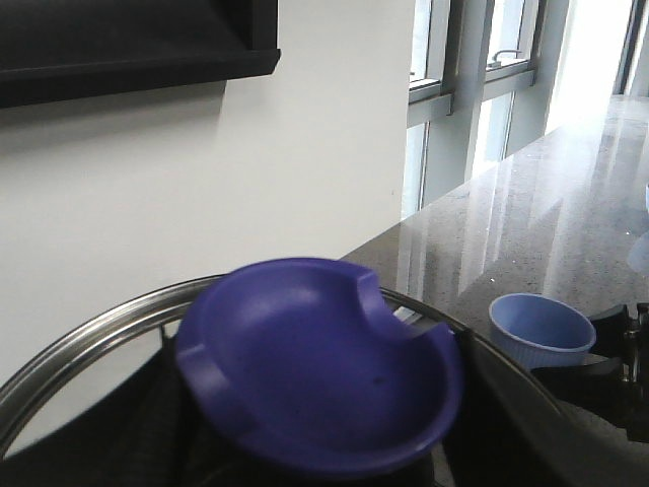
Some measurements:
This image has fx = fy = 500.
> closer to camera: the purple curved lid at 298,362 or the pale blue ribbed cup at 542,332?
purple curved lid
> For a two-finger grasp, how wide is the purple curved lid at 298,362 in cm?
5.2
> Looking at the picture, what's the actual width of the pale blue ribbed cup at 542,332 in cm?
9.0
